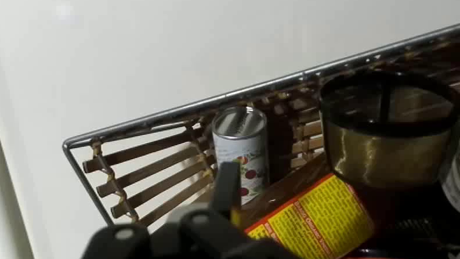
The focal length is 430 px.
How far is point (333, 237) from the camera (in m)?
0.281
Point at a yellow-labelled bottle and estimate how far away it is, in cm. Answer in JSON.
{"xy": [318, 221], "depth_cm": 27.9}
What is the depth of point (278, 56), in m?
0.312
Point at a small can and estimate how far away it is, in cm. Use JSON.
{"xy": [240, 151], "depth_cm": 29.1}
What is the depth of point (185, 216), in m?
0.117
